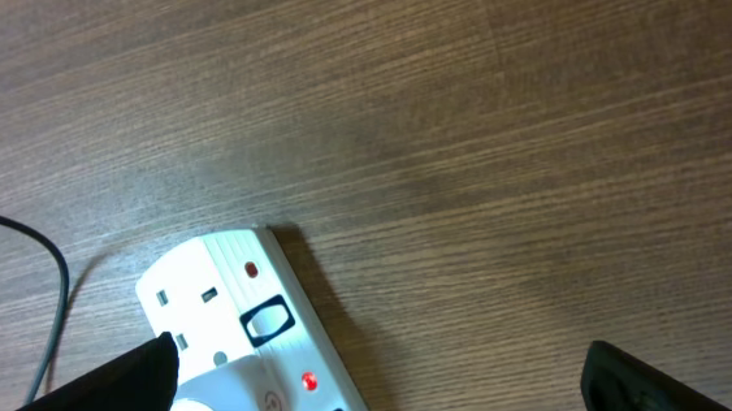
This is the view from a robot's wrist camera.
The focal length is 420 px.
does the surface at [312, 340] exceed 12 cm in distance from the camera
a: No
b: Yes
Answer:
b
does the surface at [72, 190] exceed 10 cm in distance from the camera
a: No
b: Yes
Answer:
b
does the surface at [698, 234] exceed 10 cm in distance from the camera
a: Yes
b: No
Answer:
a
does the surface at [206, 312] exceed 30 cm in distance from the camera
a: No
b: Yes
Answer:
a
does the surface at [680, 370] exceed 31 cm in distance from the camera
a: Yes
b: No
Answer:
b
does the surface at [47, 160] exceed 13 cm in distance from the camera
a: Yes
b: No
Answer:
a
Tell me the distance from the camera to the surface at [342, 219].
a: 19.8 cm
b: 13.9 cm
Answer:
a
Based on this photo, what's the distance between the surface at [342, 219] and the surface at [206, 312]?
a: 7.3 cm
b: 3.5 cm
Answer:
a
